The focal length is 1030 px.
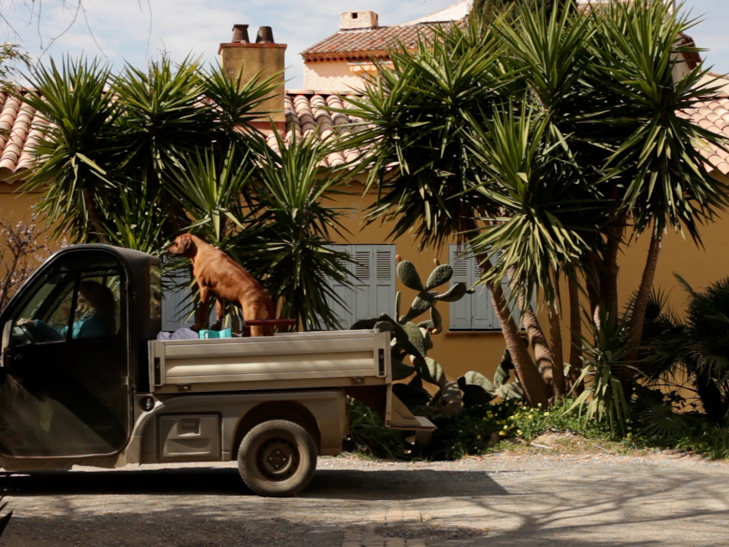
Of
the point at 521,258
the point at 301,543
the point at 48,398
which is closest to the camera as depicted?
the point at 301,543

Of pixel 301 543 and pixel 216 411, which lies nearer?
pixel 301 543

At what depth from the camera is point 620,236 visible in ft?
34.8

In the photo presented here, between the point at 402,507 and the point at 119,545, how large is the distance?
6.86ft

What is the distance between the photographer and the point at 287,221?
392 inches

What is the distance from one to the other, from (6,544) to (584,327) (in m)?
8.70

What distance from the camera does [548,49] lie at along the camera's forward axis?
992 cm

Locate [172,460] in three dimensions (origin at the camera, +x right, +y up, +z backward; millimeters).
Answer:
(-1346, -1307, -7195)

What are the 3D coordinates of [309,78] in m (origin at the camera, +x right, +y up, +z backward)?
(-1.61, 5.76, -30.29)

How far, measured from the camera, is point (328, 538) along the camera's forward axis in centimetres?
589

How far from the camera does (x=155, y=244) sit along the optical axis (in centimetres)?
1017

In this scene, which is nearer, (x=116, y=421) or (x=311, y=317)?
(x=116, y=421)

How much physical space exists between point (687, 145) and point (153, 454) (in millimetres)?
5896

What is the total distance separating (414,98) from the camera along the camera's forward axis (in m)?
10.4

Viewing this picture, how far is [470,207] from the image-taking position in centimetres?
1075

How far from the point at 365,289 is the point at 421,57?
13.5ft

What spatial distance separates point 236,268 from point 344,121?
7.40m

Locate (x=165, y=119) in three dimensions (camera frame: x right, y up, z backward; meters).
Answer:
(-2.03, 1.57, -10.46)

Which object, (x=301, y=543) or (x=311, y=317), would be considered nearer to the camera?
(x=301, y=543)

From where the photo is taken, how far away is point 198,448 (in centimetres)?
727

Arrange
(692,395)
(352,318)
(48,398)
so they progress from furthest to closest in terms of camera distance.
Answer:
(352,318) > (692,395) > (48,398)

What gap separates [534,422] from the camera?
34.2 feet

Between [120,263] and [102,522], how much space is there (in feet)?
6.17
